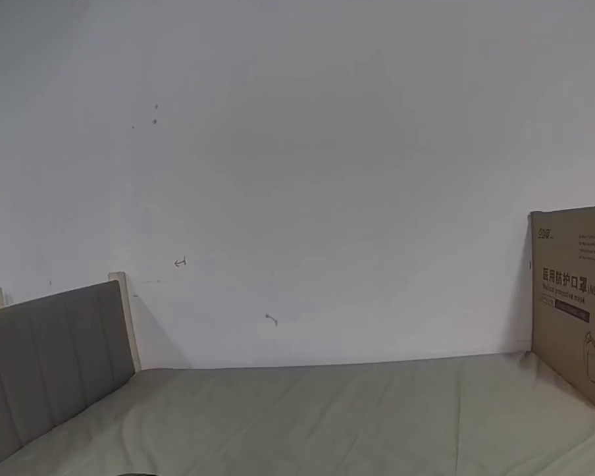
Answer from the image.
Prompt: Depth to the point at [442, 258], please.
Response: 46.0 in

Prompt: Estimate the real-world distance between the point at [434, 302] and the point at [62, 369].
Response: 47.8 in

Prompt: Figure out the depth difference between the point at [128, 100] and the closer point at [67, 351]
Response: 16.1 in

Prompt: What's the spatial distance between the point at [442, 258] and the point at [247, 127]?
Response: 32.0 in

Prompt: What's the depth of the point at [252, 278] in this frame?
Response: 51.4 in

